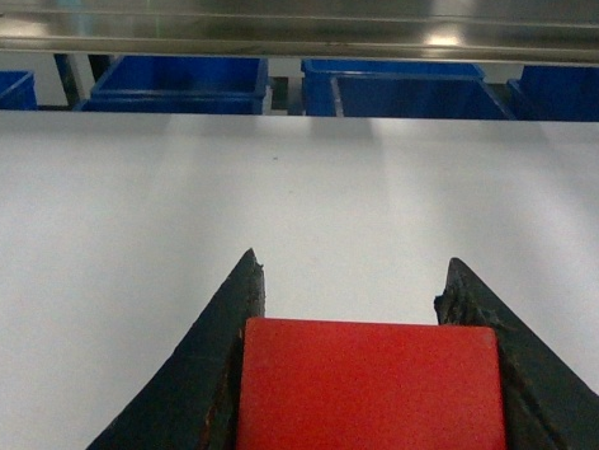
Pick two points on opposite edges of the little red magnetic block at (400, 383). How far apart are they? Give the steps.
Physical size ≈ 3.7 cm
Endpoints: (241, 383), (499, 383)
Size in pixels = 499 − 241 = 258 px
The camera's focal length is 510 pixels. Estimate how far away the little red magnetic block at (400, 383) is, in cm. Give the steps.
Depth = focal length × physical size ÷ size in pixels = 510 × 3.7 ÷ 258 = 7.3 cm
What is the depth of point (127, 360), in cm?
29.0
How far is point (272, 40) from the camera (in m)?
0.39
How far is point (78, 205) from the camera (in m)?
0.38
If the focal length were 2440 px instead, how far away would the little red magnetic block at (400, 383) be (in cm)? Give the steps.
Depth = focal length × physical size ÷ size in pixels = 2440 × 3.7 ÷ 258 = 35.0 cm
